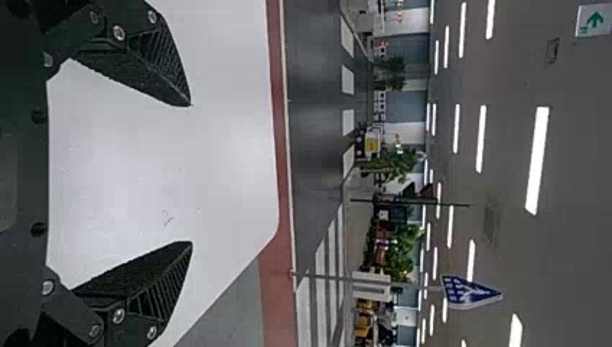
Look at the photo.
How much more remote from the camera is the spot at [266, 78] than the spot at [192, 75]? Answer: 0.20 m
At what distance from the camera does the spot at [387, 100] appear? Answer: 14.36 m
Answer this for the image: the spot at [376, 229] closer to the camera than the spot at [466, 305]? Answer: no
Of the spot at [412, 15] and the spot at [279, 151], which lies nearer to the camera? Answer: the spot at [279, 151]
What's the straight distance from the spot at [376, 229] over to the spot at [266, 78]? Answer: 13.05 m
